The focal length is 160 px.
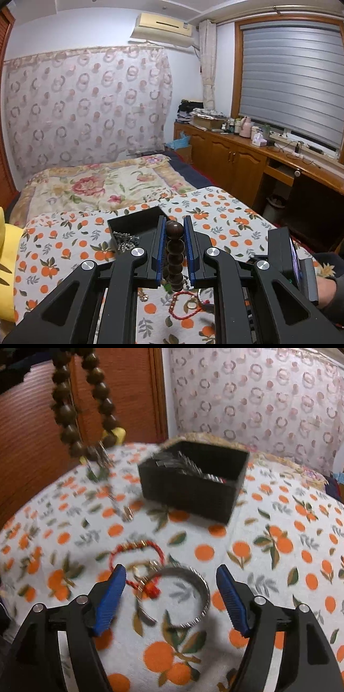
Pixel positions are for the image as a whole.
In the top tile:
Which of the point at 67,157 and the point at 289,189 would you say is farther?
the point at 67,157

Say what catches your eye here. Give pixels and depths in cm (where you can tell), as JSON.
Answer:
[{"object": "bed", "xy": [101, 185], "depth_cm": 109.3}, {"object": "brown wooden bead bracelet", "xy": [174, 251]}]

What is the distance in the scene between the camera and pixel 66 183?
106.8 cm

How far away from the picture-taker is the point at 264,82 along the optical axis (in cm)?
148.2

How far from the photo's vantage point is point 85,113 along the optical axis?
1722 mm

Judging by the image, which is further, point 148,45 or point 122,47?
point 148,45

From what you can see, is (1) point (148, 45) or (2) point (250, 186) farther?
(1) point (148, 45)

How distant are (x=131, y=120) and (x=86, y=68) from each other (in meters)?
0.960

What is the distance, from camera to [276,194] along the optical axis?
155.5cm

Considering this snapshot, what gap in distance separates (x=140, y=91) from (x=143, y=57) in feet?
1.629

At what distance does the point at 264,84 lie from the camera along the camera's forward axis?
1.503 m

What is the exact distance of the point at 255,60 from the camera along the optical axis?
4.850ft

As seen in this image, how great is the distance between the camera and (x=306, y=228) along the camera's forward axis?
2.095 feet

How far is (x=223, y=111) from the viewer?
206.4 centimetres

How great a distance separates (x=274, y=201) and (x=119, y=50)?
8.520 feet

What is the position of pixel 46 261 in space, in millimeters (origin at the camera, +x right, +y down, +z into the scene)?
(-283, 194, 242)

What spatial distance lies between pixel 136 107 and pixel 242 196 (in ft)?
5.581

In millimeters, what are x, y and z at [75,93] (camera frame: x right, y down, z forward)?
(-1159, -963, 1556)
